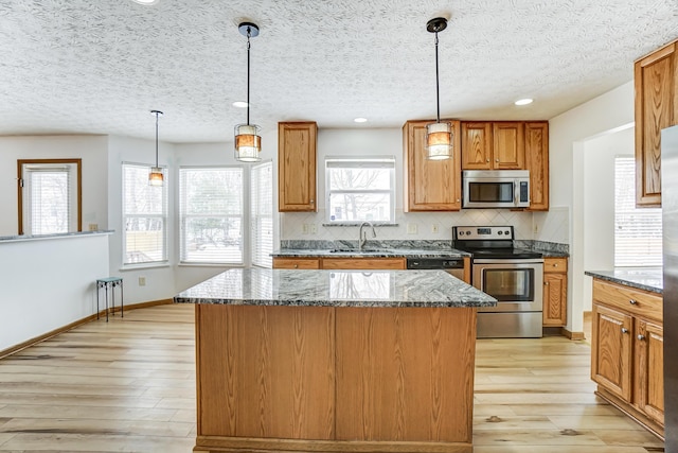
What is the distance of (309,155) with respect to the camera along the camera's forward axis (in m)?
4.02

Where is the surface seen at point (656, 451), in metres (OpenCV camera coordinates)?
(1.72, 1.21, 1.88)

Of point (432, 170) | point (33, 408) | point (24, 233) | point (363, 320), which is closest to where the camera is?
point (363, 320)

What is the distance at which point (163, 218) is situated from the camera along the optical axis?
5.18 metres

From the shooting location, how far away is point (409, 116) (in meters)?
3.85

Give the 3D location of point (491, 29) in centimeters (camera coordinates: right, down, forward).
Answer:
(93, -121, 213)

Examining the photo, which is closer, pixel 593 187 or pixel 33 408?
pixel 33 408

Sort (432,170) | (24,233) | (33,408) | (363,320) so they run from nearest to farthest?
(363,320) → (33,408) → (432,170) → (24,233)

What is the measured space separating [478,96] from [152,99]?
3098mm

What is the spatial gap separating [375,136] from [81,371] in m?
3.78

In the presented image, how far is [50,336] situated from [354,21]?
4.22m

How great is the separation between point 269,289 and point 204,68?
184cm

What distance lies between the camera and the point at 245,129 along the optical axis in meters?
1.96

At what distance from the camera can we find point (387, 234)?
4367mm

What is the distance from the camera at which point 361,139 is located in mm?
4352

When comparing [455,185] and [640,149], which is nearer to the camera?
[640,149]

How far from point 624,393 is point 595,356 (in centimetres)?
30

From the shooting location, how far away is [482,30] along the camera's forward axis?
2.14 metres

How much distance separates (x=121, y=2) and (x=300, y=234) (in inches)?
115

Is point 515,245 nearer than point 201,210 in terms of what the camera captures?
Yes

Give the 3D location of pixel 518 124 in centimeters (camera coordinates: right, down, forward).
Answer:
(208, -118, 403)

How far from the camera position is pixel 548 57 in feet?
8.24

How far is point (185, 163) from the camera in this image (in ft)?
17.0
